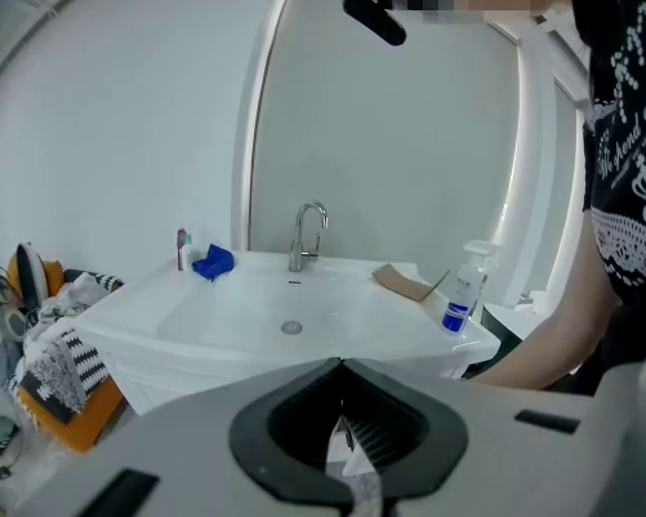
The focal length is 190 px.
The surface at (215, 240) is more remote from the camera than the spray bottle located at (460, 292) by 33.1 centimeters.
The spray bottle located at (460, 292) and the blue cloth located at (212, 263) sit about 77.4 centimeters from each other.
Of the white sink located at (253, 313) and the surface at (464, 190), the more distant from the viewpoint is the surface at (464, 190).
